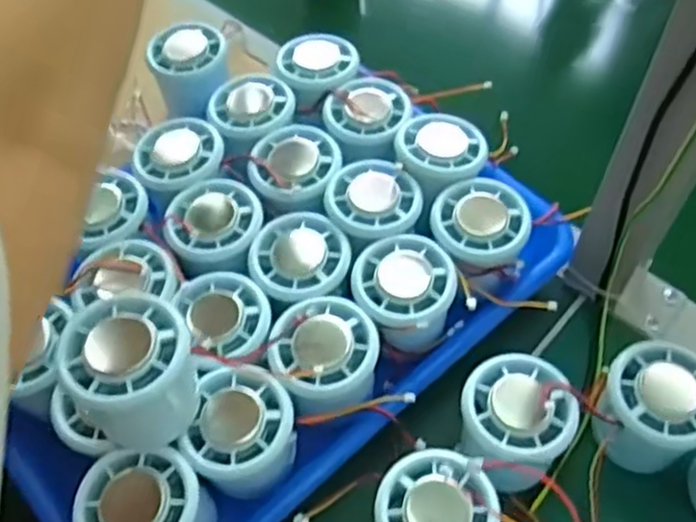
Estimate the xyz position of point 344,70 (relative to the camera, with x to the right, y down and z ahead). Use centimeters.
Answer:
(-0.2, -12.8, 48.2)

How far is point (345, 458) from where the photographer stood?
0.371m

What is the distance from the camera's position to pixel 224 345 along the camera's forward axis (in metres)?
0.381

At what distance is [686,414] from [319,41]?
0.326m

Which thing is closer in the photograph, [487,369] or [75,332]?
[75,332]

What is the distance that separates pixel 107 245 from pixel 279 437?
15.3 centimetres

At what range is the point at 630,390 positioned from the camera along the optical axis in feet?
1.185

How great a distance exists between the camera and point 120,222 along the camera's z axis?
1.394 ft

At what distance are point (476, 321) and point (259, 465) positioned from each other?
5.85 inches

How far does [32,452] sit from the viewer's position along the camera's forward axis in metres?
0.365

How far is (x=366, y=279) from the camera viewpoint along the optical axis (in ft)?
1.296

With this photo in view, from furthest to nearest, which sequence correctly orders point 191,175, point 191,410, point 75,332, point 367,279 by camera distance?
point 191,175 > point 367,279 > point 191,410 > point 75,332

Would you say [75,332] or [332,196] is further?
[332,196]

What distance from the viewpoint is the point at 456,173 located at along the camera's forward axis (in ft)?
1.401

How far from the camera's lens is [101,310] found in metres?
0.325

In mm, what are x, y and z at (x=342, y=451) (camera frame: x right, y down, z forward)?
(-3, 99, 373)

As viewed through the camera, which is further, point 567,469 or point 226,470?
point 567,469

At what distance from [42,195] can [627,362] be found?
0.950ft

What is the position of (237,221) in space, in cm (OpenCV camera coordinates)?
(-6.5, -2.3, 42.2)

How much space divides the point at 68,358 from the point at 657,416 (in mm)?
279

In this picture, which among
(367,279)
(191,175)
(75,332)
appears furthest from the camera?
(191,175)

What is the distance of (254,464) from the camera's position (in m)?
0.347

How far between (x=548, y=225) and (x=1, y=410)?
13.16 inches
